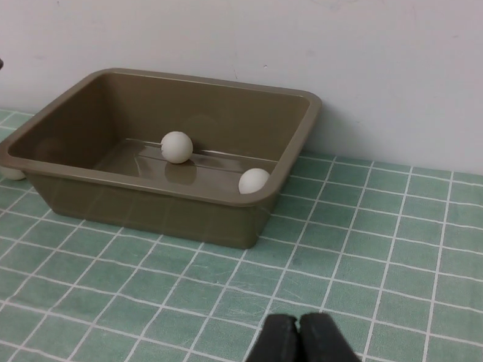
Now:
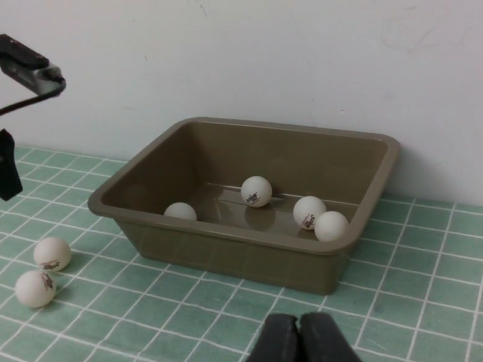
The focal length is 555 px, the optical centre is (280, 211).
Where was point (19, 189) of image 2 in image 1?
moved
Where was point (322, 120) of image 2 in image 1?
[244, 75]
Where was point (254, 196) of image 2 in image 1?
[174, 152]
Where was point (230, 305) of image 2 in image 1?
[147, 260]
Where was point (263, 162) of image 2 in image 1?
[184, 117]
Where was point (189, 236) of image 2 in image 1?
[105, 190]
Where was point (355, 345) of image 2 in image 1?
[275, 296]
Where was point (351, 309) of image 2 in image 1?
[270, 262]
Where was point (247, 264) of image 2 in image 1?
[166, 218]
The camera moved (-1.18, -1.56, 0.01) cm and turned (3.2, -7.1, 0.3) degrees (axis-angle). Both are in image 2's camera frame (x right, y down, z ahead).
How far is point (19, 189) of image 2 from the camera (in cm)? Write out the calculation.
Match in image 1: it moved, so can't triangulate
Depth ~ 57.9 cm
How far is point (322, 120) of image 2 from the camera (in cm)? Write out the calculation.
Match in image 1: (244, 75)
Lens distortion: small
Corrected for the turn = (244, 75) rotated by (-3.2, 7.1, -0.3) degrees = (312, 108)
Disparity in y = 108 - 120 = -12 px
Pixels from centre = 108 - 211 = -103 px
Depth = (focal length * move down - pixels from centre * move ahead) / disparity = (555 * (-1.56) - (-103) * 0.01) / (-12) = (-865.8 - (-1.03)) / (-12) = -864.77 / (-12) = 72.1 cm
